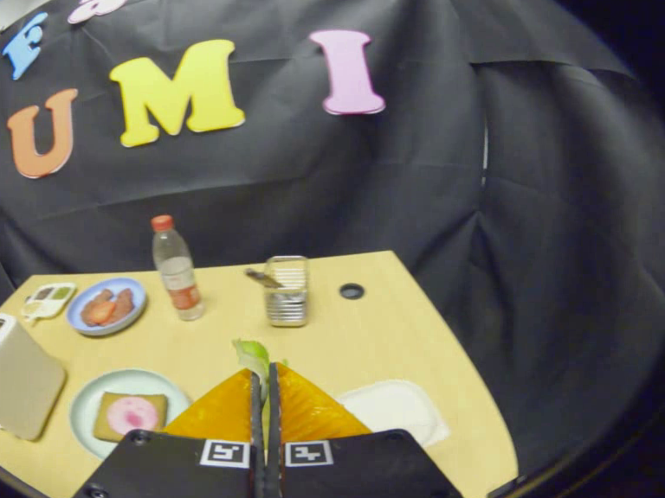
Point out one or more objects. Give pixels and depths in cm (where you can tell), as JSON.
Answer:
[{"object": "counter", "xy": [220, 335], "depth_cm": 45.6}, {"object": "plate", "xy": [89, 410], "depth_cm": 22.3}, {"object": "greens", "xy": [251, 354]}]

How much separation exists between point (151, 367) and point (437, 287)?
37.70 inches

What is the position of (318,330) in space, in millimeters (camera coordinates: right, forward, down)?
(-21, 484, 168)

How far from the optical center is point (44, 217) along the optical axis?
1.750 feet

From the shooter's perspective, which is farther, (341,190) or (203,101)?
(341,190)

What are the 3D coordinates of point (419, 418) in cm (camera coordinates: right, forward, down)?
(13.2, 28.9, 25.4)

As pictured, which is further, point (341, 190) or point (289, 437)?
point (341, 190)

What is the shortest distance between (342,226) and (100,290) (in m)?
0.712

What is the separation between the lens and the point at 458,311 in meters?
1.018

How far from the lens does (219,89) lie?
1.880ft

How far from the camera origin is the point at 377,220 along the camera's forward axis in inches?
33.74

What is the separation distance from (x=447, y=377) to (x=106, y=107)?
3.522ft

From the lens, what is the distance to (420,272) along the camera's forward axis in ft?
3.190

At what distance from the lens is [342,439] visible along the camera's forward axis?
6.7 centimetres

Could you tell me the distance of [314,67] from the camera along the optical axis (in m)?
0.592

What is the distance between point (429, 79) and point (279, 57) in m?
0.443

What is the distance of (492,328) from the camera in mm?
818

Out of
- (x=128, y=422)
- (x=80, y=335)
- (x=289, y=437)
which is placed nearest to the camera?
(x=289, y=437)
